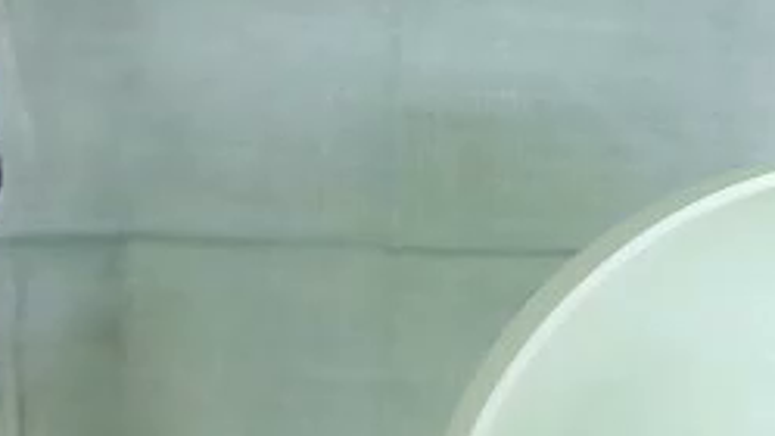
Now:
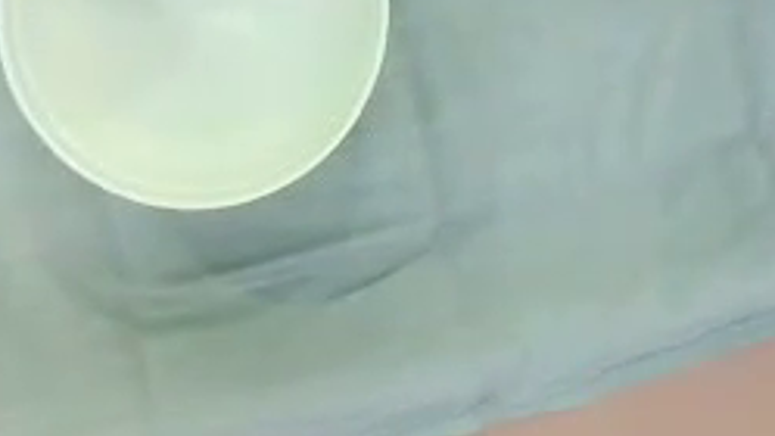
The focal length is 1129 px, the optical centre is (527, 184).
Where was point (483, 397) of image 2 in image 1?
out of view
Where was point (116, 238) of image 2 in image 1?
out of view
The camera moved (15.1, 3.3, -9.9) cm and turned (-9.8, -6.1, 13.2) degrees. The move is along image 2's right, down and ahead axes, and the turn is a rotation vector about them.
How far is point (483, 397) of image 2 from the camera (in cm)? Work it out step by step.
In image 1: out of view, so can't triangulate
Depth ≈ 40.1 cm
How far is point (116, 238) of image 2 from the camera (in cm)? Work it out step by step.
In image 1: out of view, so can't triangulate
Depth ≈ 36.4 cm
